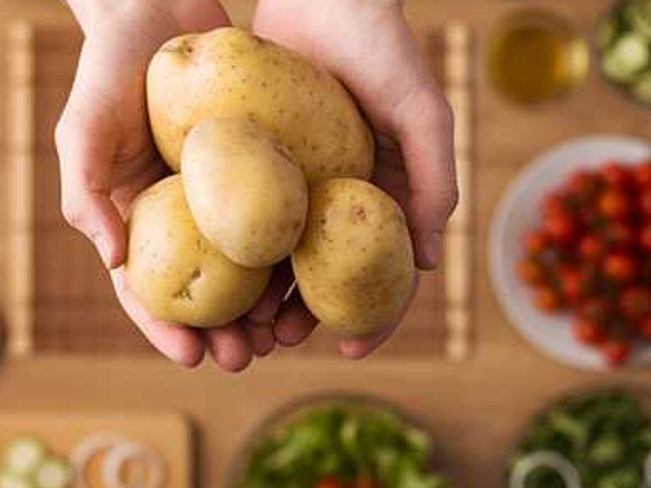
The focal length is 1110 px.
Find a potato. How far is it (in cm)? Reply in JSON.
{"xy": [257, 99], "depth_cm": 57.6}
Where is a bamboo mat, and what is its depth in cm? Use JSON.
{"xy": [89, 289], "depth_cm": 96.3}
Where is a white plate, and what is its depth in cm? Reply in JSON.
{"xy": [531, 217], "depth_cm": 94.9}
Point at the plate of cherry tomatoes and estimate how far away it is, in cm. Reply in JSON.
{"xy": [606, 252], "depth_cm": 93.8}
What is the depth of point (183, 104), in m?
0.586
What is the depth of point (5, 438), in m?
0.981
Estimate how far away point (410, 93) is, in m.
0.630
